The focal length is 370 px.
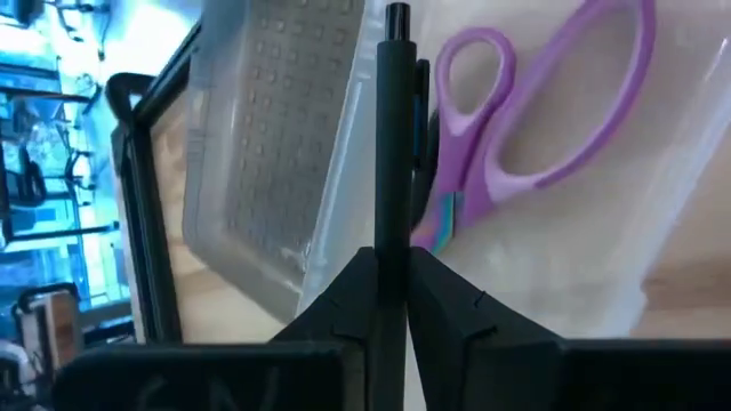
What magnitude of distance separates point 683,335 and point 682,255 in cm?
2.8

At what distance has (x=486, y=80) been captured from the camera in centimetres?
16.8

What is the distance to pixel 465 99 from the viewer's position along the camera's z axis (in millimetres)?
174

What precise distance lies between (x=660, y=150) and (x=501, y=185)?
0.181 ft

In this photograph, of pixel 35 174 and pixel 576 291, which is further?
pixel 35 174

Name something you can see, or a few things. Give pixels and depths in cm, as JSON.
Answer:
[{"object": "black pen", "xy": [394, 127], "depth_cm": 9.7}]

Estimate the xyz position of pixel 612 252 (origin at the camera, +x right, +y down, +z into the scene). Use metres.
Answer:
(0.095, 0.018, 0.142)

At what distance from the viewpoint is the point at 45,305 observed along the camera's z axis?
115.1 cm

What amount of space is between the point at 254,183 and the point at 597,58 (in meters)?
0.249

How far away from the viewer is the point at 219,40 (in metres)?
0.320

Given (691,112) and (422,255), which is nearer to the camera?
(422,255)

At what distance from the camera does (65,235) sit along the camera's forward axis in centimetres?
314.6

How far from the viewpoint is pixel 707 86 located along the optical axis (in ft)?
0.396

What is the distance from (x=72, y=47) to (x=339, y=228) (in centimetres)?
420.2

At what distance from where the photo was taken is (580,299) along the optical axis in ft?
0.496

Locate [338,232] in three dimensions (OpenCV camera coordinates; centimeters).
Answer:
(-1.6, 1.6, 23.5)

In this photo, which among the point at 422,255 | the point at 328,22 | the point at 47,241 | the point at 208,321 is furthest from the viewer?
the point at 47,241

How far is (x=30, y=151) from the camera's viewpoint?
3.117m
